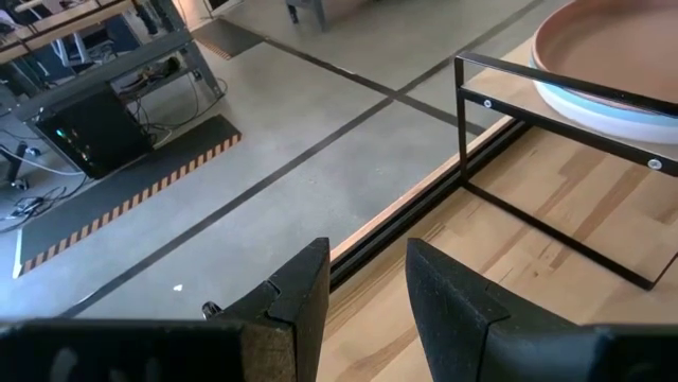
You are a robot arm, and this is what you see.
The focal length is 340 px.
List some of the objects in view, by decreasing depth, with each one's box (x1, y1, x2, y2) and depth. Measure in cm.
black floor mat: [192, 18, 263, 59]; 388.7 cm
black computer tower: [36, 84, 153, 178]; 230.5 cm
black floor mat: [14, 116, 242, 277]; 211.5 cm
terracotta plate: [533, 0, 678, 103]; 30.0 cm
white plate: [534, 82, 678, 144]; 22.8 cm
black metal rack: [454, 52, 678, 291]; 22.5 cm

